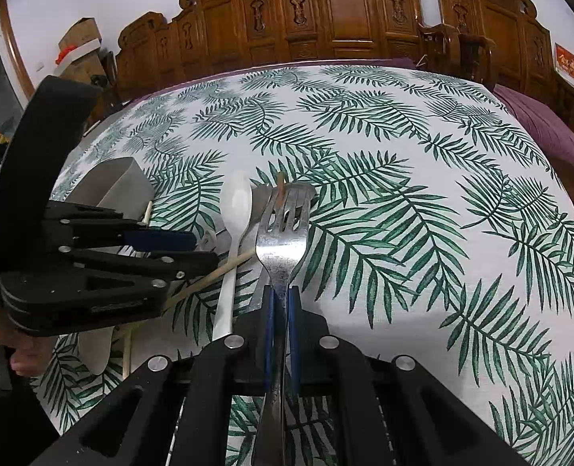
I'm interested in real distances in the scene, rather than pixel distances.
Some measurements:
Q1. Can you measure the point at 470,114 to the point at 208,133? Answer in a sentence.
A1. I get 42.7 centimeters.

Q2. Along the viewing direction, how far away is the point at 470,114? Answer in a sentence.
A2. That's 28.0 centimeters.

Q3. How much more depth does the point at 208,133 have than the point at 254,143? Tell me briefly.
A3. 5.2 centimeters more distance.

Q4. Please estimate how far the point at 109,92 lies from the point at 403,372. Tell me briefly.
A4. Straight line: 224.6 centimeters.

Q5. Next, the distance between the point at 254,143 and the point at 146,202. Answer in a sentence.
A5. My estimate is 15.1 centimeters.

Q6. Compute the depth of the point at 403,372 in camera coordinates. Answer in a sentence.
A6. It's about 6.2 centimeters away.

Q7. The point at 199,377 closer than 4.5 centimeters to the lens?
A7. No.

